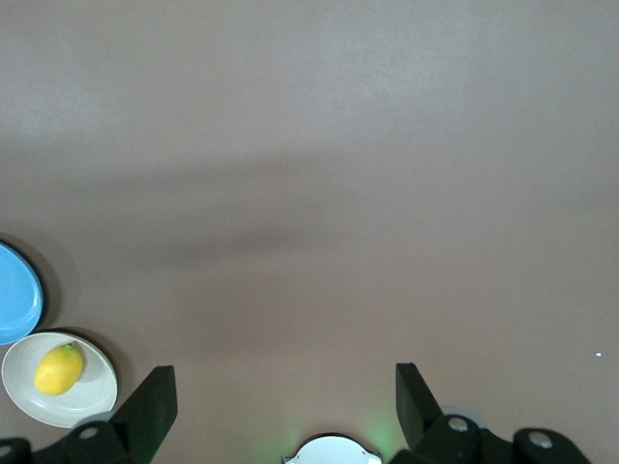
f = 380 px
Looking at the spot at (598, 254) and the spot at (499, 36), the camera sits closer to the spot at (499, 36).
The 3D distance between the spot at (205, 211) and the spot at (29, 319) comes to 34.5 centimeters.
The depth of the spot at (379, 362) exceeds that of the spot at (478, 101) by 12.7 centimeters.
Looking through the camera, the spot at (412, 220) is about 55.5 centimeters away.
